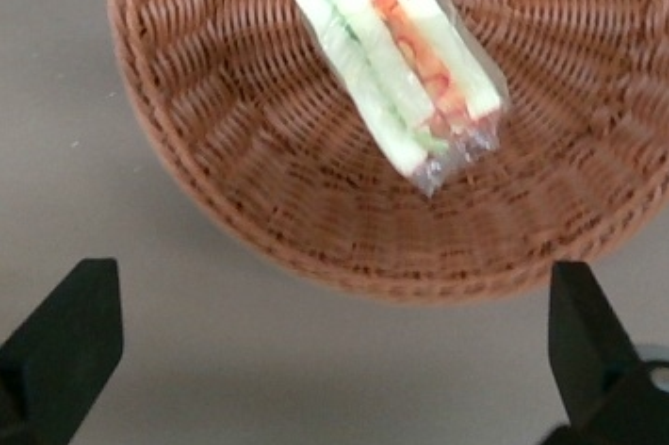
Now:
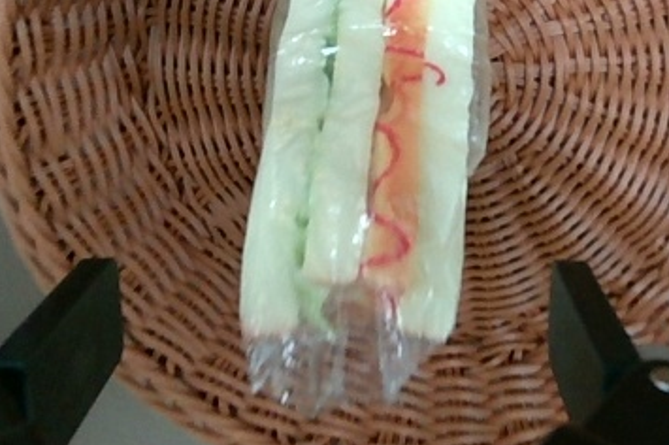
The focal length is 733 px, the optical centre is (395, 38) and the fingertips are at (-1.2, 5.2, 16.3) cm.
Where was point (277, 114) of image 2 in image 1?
[345, 74]
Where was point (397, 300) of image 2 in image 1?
[463, 106]
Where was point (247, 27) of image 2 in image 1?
[310, 64]
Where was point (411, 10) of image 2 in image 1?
out of view
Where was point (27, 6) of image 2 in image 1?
[193, 143]
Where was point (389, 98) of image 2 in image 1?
[391, 24]
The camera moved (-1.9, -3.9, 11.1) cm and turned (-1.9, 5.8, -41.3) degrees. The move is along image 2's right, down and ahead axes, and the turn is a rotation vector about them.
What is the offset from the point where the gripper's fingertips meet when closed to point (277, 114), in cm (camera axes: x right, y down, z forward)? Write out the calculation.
Match in image 1: (345, 74)
Lens distortion: small
Without the rotation = (345, 74) rotated by (1.9, -5.8, 41.3) degrees = (273, -16)
Shift in y = -16 - 114 = -130 px
Pixels from centre = -16 - 38 = -54 px
Depth = (focal length * move down - pixels from centre * move ahead) / shift = (733 * (-3.9) - (-54) * 11.1) / (-130) = (-2858.7 - (-599.4)) / (-130) = -2259.3 / (-130) = 17.4 cm
Right of the camera = (x - centre x) * depth / focal length = (277 - 395) * 17.4 / 733 = -2.8 cm
Down from the camera = (y - centre y) * depth / focal length = (114 - 38) * 17.4 / 733 = 1.8 cm
Offset = (right, down, depth) - fingertips = (-2.8, 1.8, 17.4) - (-1.2, 5.2, 16.3) = (-1.6, -3.4, 1.1) cm
Would closing now pinch that exact spot? no
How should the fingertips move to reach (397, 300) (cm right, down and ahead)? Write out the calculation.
Match in image 1: (463, 106)
Lens distortion: small
Without the rotation = (463, 106) rotated by (1.9, -5.8, 41.3) degrees = (342, 86)
Shift in y = 86 - 300 = -214 px
Pixels from centre = 86 - 38 = 48 px
Depth = (focal length * move down - pixels from centre * move ahead) / shift = (733 * (-3.9) - 48 * 11.1) / (-214) = (-2858.7 - 532.8) / (-214) = -3391.5 / (-214) = 15.8 cm
Right of the camera = (x - centre x) * depth / focal length = (397 - 395) * 15.8 / 733 = 0.0 cm
Down from the camera = (y - centre y) * depth / focal length = (300 - 38) * 15.8 / 733 = 5.6 cm
Offset = (right, down, depth) - fingertips = (0.0, 5.6, 15.8) - (-1.2, 5.2, 16.3) = (1.2, 0.4, -0.5) cm
Would closing now pinch that exact spot? yes
